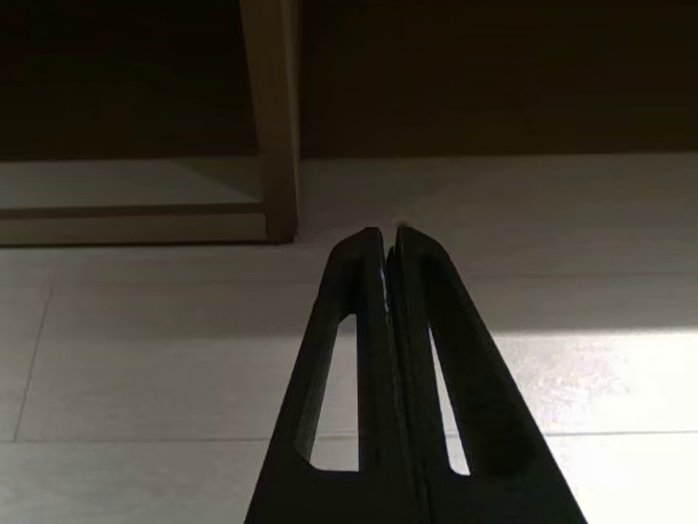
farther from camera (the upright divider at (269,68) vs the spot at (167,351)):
The spot at (167,351).
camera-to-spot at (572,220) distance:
36.2 in.
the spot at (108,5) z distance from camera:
41.0 in.
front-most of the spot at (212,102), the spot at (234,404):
The spot at (234,404).
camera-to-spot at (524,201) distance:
37.0 in.
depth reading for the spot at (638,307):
33.4 in.
